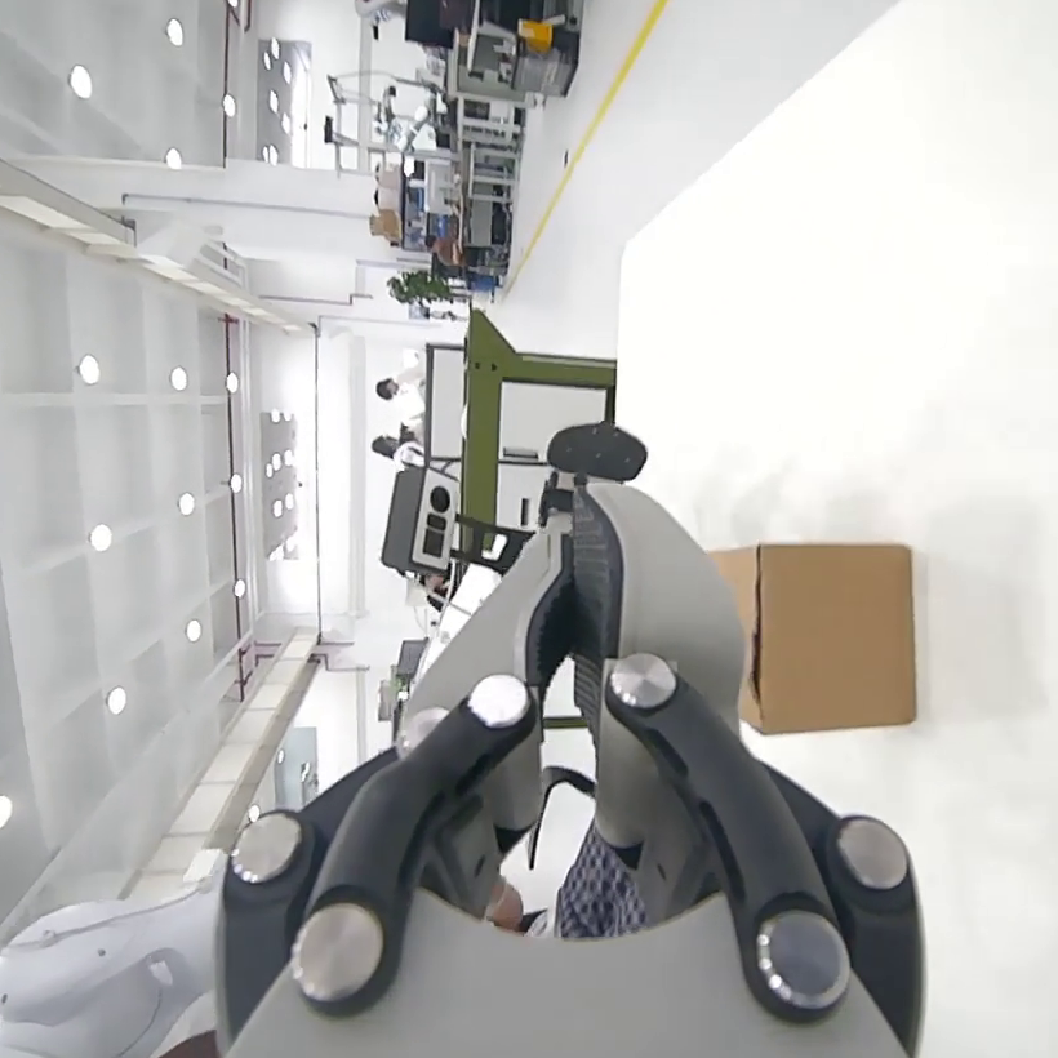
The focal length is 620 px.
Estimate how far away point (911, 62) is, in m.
0.27
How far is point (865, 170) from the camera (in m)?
0.30
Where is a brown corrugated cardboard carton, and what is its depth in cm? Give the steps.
Position in the image: (825, 613)
Opposite edges: (811, 544), (817, 730)
Span in the image = sqrt((817 - 811)^2 + (730 - 544)^2) = 186 px
Actual span ≈ 8.4 cm
Distance from the camera = focal length * actual span / span in the image = 620 * 8.4 / 186 = 28.0 cm
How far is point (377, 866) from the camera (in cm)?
6.3
